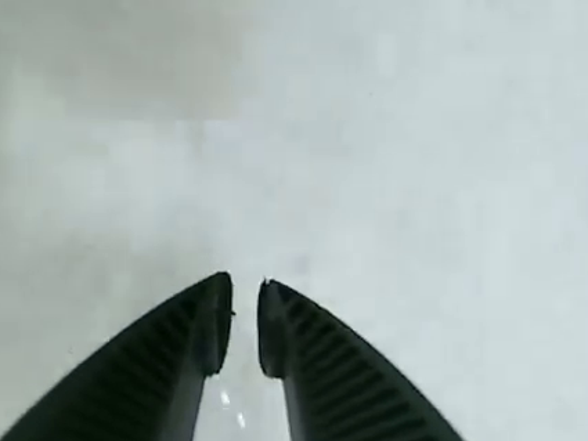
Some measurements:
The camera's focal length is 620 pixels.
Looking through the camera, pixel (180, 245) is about 17.2 centimetres away.
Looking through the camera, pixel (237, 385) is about 19.2 centimetres away.
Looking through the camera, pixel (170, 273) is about 17.6 centimetres away.
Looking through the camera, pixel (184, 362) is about 10.8 centimetres away.
